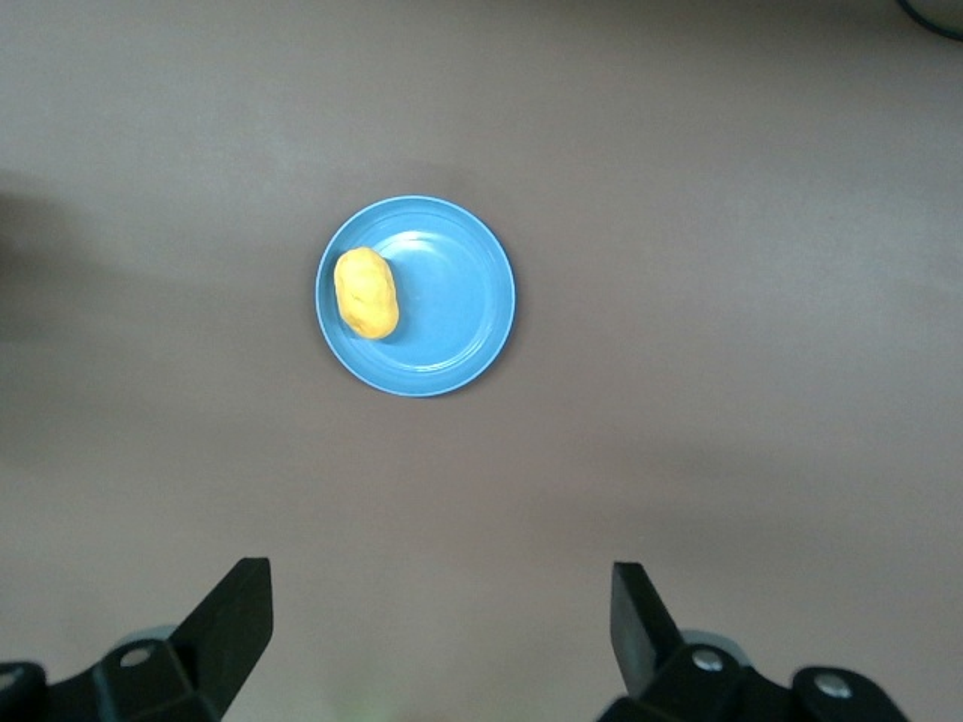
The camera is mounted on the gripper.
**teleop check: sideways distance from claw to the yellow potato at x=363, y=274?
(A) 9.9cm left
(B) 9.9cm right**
A

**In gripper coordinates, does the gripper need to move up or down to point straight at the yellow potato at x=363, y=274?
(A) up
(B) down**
A

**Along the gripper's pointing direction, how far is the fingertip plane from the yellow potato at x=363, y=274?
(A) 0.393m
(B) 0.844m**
A

